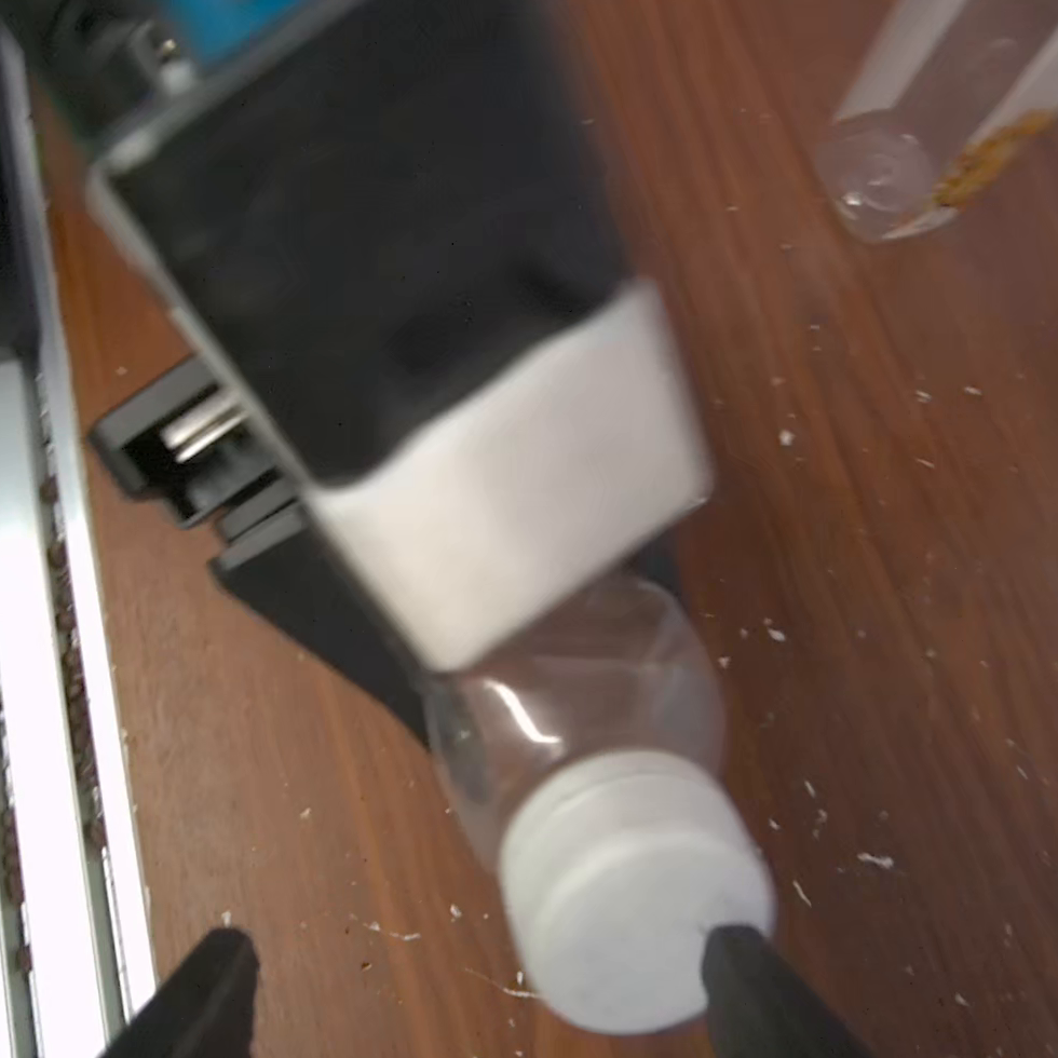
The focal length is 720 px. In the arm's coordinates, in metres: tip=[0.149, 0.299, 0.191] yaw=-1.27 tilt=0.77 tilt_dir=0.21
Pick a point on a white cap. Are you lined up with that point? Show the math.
White cap: pixel (633, 910)
Where the gripper would land, going straight down: (408, 859)
Gap right in the image ≈ 0.027 m
Gap up in the image ≈ 0.006 m (measured parallel to the ground, though from here the point appears below the landing spot)
Image right, in the arm's axes = (cos(yaw), sin(yaw)) = (cos(-1.27), sin(-1.27)) = (0.296, -0.955)
Image up, in the arm's axes = (-sin(yaw), cos(yaw)) = (0.955, 0.296)
Move = gap right · image right + gap up · image up = 0.027 · (0.296, -0.955) + 0.006 · (0.955, 0.296) = (0.014, -0.024) m
Goal = tip + move = (0.149, 0.299) + (0.014, -0.024) = (0.163, 0.275) m
Length of the move = √(0.014² + (-0.024)²) = 0.028 m
Lined up (within 0.02 m)? 0.028 ≥ 0.02, so no
